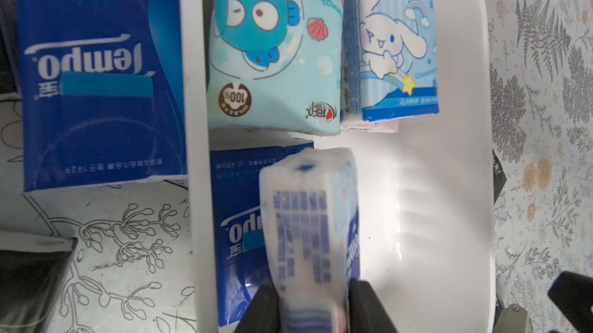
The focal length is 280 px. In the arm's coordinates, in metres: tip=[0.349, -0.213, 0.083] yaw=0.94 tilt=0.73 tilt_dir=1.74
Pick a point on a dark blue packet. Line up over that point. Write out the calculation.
Dark blue packet: at (238, 220)
Where the gripper would land: (310, 294)
Error right in the image ≈ -0.013 m
Error up in the image ≈ 0.016 m
Image right, in the arm's axes = (cos(yaw), sin(yaw)) = (cos(0.94), sin(0.94)) = (0.590, 0.808)
Image up, in the arm's axes = (-sin(yaw), cos(yaw)) = (-0.808, 0.590)
Move = error right × image right + error up × image up = -0.013 × (0.590, 0.808) + 0.016 × (-0.808, 0.590) = (-0.021, -0.001) m
Target = tip + move = (0.349, -0.213) + (-0.021, -0.001) = (0.328, -0.214) m
Distance to move = √((-0.021)² + (-0.001)²) = 0.021 m
Lined up to begin with (within 0.02 m)? 0.021 ≥ 0.02, so no
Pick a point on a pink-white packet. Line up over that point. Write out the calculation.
Pink-white packet: at (312, 220)
Where the gripper would land: (310, 294)
Error right in the image ≈ -0.010 m
Error up in the image ≈ 0.027 m
Image right, in the arm's axes = (cos(yaw), sin(yaw)) = (cos(0.94), sin(0.94)) = (0.590, 0.808)
Image up, in the arm's axes = (-sin(yaw), cos(yaw)) = (-0.808, 0.590)
Move = error right × image right + error up × image up = -0.010 × (0.590, 0.808) + 0.027 × (-0.808, 0.590) = (-0.028, 0.008) m
Target = tip + move = (0.349, -0.213) + (-0.028, 0.008) = (0.321, -0.205) m
Distance to move = √((-0.028)² + 0.008²) = 0.029 m
Lined up to begin with (within 0.02 m)? 0.029 ≥ 0.02, so no
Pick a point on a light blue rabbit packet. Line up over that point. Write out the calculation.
Light blue rabbit packet: at (390, 33)
Where the gripper would land: (310, 294)
Error right in the image ≈ 0.048 m
Error up in the image ≈ 0.093 m
Image right, in the arm's axes = (cos(yaw), sin(yaw)) = (cos(0.94), sin(0.94)) = (0.590, 0.808)
Image up, in the arm's axes = (-sin(yaw), cos(yaw)) = (-0.808, 0.590)
Move = error right × image right + error up × image up = 0.048 × (0.590, 0.808) + 0.093 × (-0.808, 0.590) = (-0.047, 0.094) m
Target = tip + move = (0.349, -0.213) + (-0.047, 0.094) = (0.302, -0.119) m
Distance to move = √((-0.047)² + 0.094²) = 0.105 m
Lined up to begin with (within 0.02 m)? 0.105 ≥ 0.02, so no
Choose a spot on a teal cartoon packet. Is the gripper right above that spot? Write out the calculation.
Teal cartoon packet: at (272, 25)
Where the gripper would land: (310, 294)
Error right in the image ≈ -0.009 m
Error up in the image ≈ 0.087 m
Image right, in the arm's axes = (cos(yaw), sin(yaw)) = (cos(0.94), sin(0.94)) = (0.590, 0.808)
Image up, in the arm's axes = (-sin(yaw), cos(yaw)) = (-0.808, 0.590)
Move = error right × image right + error up × image up = -0.009 × (0.590, 0.808) + 0.087 × (-0.808, 0.590) = (-0.076, 0.044) m
Target = tip + move = (0.349, -0.213) + (-0.076, 0.044) = (0.273, -0.169) m
Distance to move = √((-0.076)² + 0.044²) = 0.088 m
Lined up (within 0.02 m)? 0.088 ≥ 0.02, so no
